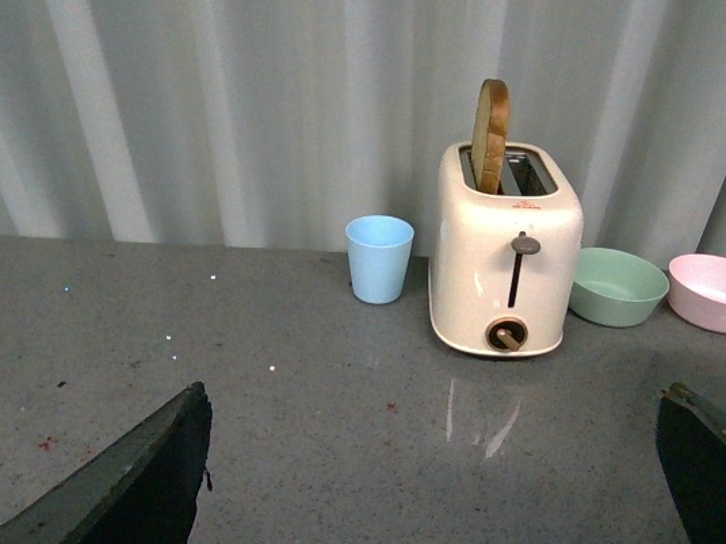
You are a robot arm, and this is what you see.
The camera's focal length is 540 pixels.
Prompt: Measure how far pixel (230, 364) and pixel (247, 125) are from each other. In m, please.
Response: About 0.30 metres.

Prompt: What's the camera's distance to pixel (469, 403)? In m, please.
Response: About 0.49 metres.

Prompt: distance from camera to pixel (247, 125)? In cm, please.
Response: About 66 centimetres.

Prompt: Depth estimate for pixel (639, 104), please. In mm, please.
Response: About 629 millimetres.

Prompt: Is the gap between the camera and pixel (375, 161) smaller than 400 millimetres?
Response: No.

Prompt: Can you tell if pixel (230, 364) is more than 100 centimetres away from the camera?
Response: No.

